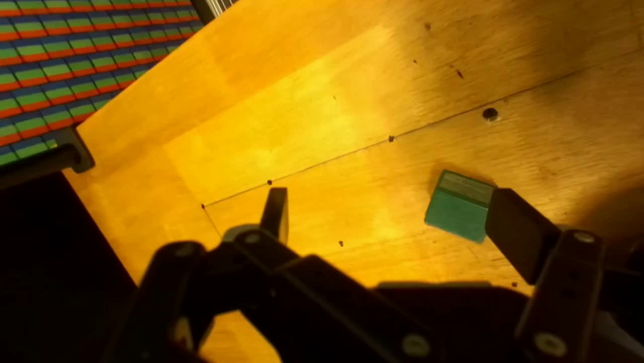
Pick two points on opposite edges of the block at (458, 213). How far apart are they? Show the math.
Actual size ≈ 4.3 cm
Edge pixels: (452, 233), (471, 178)
Apparent size = √((471 − 452)² + (233 − 178)²) = 58 px
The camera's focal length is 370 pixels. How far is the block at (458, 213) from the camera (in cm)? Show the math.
Distance from the camera = focal length × actual size / apparent size = 370 × 4.3 / 58 = 27.4 cm
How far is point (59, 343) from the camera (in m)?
0.484
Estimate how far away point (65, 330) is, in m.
0.493
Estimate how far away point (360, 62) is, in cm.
28.1
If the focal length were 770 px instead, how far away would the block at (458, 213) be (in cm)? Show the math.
Distance from the camera = focal length × actual size / apparent size = 770 × 4.3 / 58 = 57.1 cm
